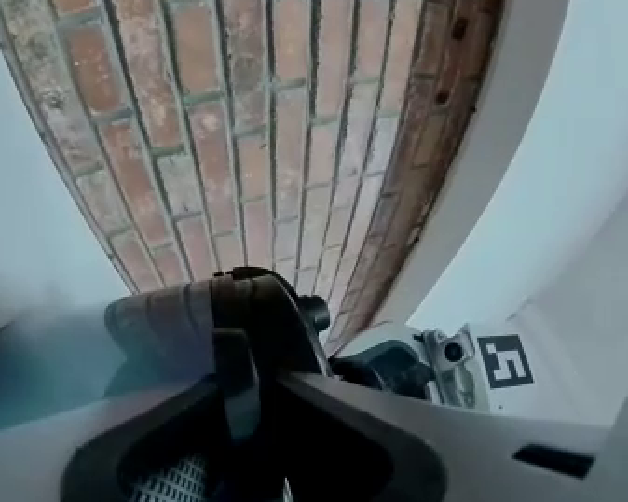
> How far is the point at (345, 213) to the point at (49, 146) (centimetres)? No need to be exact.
51 cm
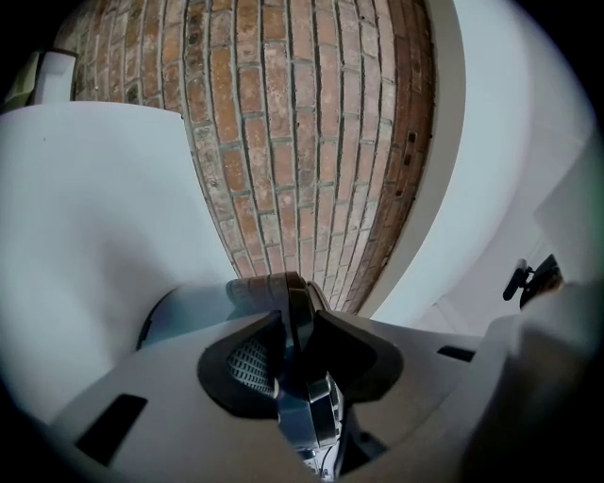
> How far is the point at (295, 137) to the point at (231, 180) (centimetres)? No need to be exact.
19 cm
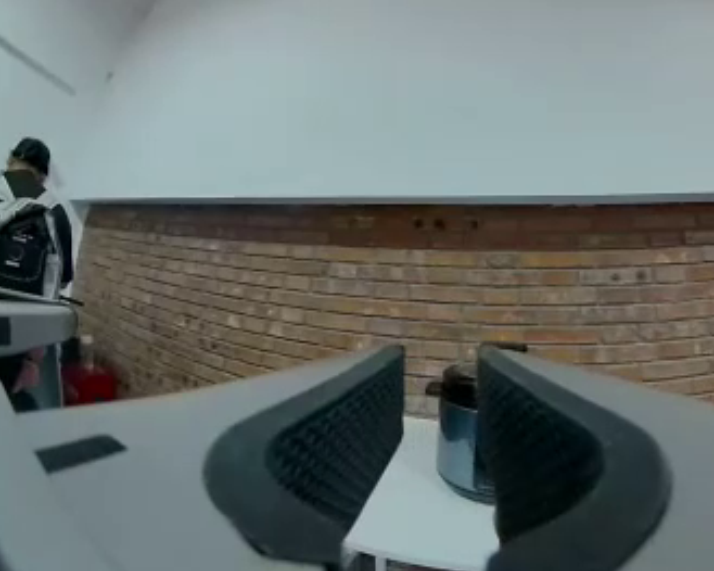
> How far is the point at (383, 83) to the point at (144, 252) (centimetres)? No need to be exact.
148 cm
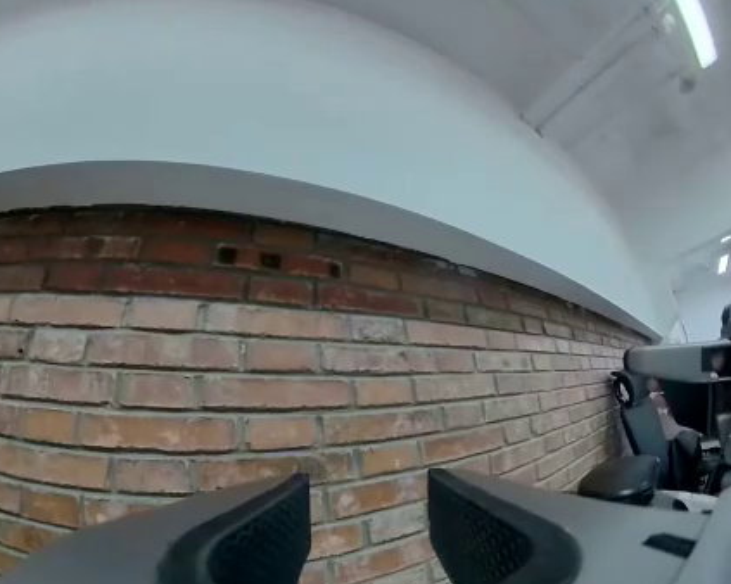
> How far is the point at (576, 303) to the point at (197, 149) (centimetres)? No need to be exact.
120 cm
